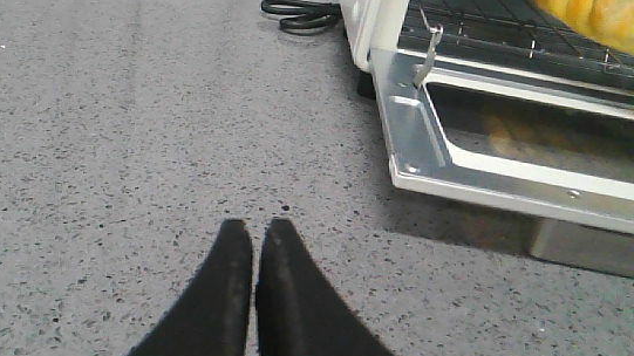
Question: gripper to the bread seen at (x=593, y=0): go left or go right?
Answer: right

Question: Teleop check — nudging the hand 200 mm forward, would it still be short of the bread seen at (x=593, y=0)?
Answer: yes

